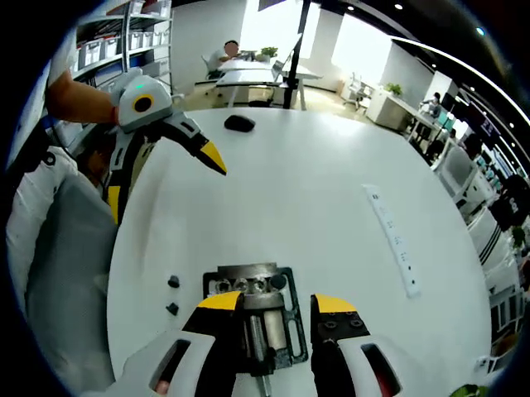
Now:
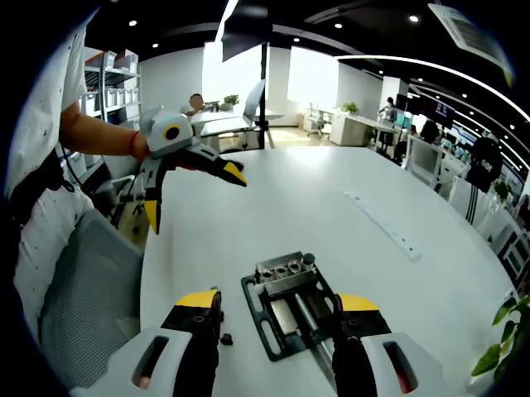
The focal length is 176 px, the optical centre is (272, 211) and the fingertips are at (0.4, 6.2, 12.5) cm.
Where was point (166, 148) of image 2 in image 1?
[138, 121]
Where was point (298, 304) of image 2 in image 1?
[252, 328]
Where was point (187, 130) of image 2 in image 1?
[164, 99]
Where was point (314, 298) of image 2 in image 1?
[274, 324]
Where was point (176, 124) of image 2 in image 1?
[148, 94]
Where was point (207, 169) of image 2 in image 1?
[186, 145]
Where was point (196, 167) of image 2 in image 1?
[177, 140]
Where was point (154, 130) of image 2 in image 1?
[123, 101]
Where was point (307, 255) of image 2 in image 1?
[279, 274]
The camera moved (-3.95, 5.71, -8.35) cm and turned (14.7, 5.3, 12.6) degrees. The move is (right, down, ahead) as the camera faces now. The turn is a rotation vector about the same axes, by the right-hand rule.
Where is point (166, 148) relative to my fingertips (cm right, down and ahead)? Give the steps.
Match in image 1: (138, 121)
Lens distortion: too large to triangulate
Depth by eye ≈ 23.1 cm
Right of the camera ≈ -16.9 cm
Down from the camera ≈ -10.0 cm
From the fingertips = (right, down, depth) − fingertips = (-16.9, -10.0, 23.1) − (0.4, 6.2, 12.5) = (-17.3, -16.2, 10.6) cm
Between the fingers? no
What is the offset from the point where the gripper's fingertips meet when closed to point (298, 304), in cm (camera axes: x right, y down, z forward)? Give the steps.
Match in image 1: (252, 328)
Lens distortion: too large to triangulate
Depth by eye ≈ 22.1 cm
Right of the camera ≈ 3.7 cm
Down from the camera ≈ 13.2 cm
From the fingertips = (right, down, depth) − fingertips = (3.7, 13.2, 22.1) − (0.4, 6.2, 12.5) = (3.3, 7.0, 9.6) cm
Between the fingers? no
